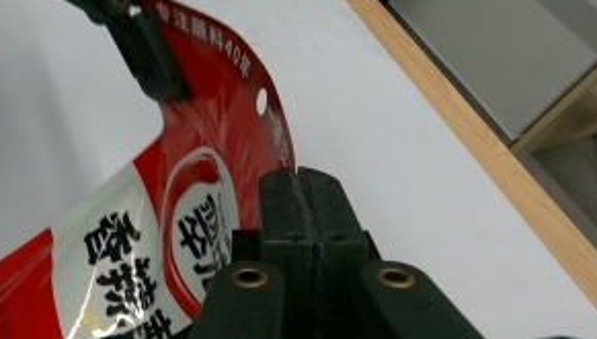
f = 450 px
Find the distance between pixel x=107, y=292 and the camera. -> 19.7cm
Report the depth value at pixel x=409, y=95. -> 47.9cm
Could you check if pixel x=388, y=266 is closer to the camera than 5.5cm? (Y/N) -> N
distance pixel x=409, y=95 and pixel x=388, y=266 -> 42.6cm
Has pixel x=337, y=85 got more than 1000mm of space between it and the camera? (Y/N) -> N
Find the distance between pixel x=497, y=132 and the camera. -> 154.7cm
